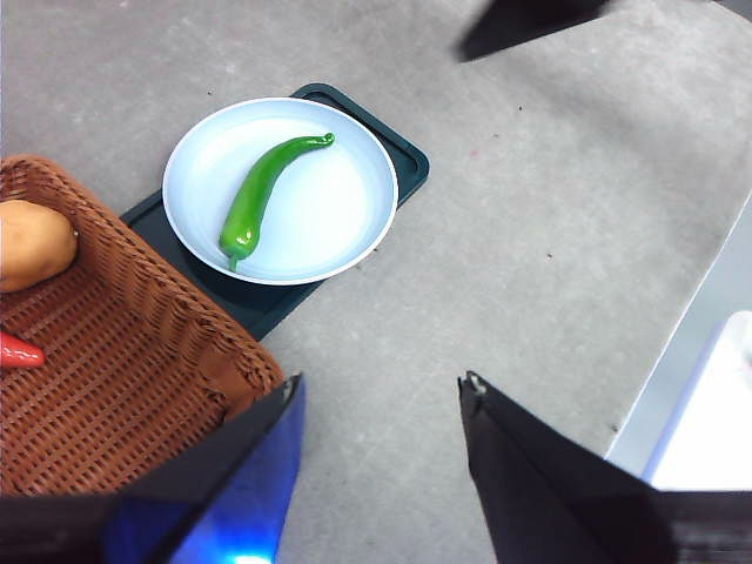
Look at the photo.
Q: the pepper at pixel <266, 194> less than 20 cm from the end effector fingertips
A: no
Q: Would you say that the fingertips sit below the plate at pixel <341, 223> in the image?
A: Yes.
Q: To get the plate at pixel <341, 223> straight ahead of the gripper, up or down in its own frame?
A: Move down.
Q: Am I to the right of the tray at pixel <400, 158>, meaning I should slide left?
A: no
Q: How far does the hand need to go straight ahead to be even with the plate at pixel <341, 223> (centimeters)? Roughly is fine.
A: 36 cm or so.
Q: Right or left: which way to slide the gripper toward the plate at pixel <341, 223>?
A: Left, as far as I can tell.
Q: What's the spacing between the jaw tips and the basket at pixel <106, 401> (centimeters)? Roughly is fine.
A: Estimated at 33 cm.
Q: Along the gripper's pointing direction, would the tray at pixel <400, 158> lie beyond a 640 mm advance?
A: no
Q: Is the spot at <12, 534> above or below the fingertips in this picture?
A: In the picture, the spot at <12, 534> is below the fingertips.
